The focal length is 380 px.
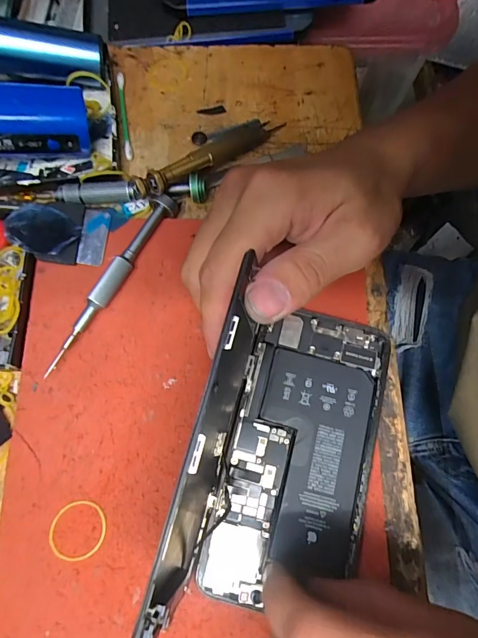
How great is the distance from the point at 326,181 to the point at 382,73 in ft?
0.928

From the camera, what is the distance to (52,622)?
0.186 metres

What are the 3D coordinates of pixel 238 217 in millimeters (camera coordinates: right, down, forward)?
(0, -46, 173)

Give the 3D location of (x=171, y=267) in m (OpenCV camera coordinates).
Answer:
(-0.042, -0.032, 0.240)

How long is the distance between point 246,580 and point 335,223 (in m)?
0.179

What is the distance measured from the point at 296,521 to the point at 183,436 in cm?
7.5

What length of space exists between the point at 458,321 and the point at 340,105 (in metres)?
0.248

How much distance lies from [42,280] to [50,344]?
4.1 centimetres

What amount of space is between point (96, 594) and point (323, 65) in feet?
1.205

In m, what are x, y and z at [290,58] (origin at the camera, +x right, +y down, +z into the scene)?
(0.038, -0.194, 0.289)

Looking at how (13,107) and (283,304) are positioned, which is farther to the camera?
(13,107)

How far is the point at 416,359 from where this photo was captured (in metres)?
0.391

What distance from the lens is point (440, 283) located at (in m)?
0.413

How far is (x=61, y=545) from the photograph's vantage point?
0.196 metres

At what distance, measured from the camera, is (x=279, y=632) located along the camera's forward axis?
14.0 cm

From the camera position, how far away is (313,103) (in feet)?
0.916

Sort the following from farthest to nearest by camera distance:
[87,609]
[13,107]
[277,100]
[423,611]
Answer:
[277,100]
[13,107]
[87,609]
[423,611]

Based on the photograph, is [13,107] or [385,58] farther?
[385,58]

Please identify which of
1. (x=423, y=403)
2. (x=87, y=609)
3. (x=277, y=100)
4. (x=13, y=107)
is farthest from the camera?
(x=423, y=403)

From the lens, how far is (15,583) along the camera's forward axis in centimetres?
19.1

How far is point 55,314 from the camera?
9.05 inches

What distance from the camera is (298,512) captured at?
19.7 centimetres

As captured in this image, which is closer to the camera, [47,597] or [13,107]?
[47,597]
